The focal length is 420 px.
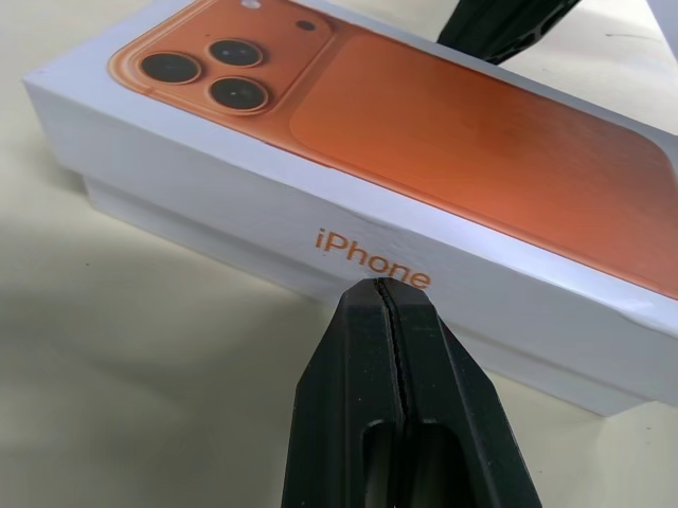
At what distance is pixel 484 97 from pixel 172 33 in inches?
3.57

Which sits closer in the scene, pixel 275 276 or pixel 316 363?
pixel 316 363

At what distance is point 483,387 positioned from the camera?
0.063 meters

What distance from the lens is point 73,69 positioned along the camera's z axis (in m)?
0.095

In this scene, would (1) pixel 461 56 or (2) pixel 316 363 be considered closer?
(2) pixel 316 363

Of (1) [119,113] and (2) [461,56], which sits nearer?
(1) [119,113]

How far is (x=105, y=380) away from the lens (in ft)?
0.319

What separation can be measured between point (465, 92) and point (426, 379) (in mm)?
96

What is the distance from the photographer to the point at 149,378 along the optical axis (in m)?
0.099

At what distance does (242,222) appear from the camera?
100 millimetres

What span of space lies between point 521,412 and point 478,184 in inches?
2.62

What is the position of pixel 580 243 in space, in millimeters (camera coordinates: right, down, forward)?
(54, -3, 92)

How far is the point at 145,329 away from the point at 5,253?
4.6cm

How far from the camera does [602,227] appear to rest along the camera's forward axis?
0.323 feet

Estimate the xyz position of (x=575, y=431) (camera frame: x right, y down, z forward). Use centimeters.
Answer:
(6.7, 5.0, 11.6)

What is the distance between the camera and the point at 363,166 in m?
0.094

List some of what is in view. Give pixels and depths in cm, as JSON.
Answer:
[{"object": "lid", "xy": [349, 139], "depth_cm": 9.9}, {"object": "white box", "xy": [191, 217], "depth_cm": 10.5}]

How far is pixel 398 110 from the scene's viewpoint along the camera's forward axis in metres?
0.111
